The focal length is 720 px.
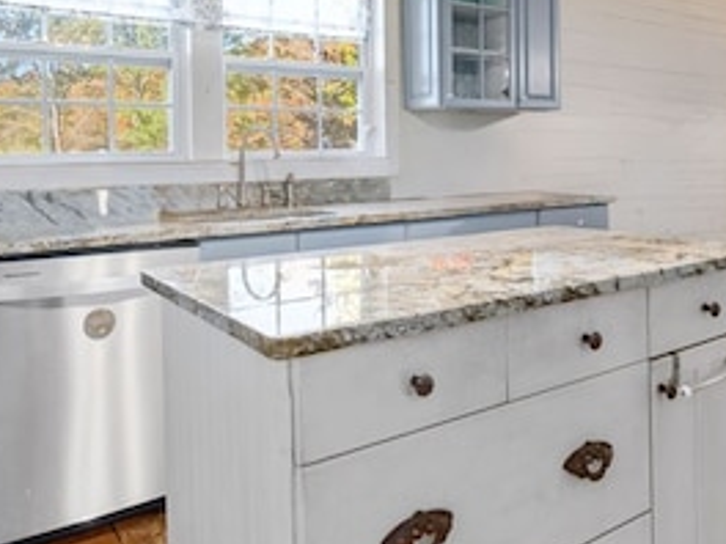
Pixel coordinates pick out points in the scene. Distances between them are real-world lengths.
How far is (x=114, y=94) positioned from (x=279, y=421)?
2.29 m

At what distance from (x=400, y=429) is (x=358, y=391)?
4.1 inches

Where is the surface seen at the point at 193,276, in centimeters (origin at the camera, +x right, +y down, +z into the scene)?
(-35, 0, 161)

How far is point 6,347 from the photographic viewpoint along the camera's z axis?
2.24 meters

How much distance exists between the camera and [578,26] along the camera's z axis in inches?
164

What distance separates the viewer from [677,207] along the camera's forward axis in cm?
483

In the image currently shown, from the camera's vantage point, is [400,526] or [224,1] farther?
[224,1]

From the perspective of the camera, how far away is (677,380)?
1574 millimetres

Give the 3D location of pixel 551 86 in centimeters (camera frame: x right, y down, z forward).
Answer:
(102, -100, 369)

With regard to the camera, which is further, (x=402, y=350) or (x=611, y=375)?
(x=611, y=375)

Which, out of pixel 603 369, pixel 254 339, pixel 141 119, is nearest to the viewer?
pixel 254 339

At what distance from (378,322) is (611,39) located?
3.86 metres

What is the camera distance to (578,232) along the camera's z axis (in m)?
2.21

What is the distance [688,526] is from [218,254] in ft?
5.27

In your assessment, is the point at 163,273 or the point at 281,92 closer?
the point at 163,273

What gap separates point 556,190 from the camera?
4.22 m

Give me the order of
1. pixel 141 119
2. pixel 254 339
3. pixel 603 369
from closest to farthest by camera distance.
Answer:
pixel 254 339
pixel 603 369
pixel 141 119

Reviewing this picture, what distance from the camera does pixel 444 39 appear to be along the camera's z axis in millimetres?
3367

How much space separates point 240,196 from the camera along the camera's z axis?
3.20m

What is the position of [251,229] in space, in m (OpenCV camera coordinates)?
(-0.37, -0.16, 2.55)

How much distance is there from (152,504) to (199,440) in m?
1.29

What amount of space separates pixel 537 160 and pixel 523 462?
9.85 feet

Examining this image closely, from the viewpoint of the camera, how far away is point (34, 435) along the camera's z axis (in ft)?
7.69
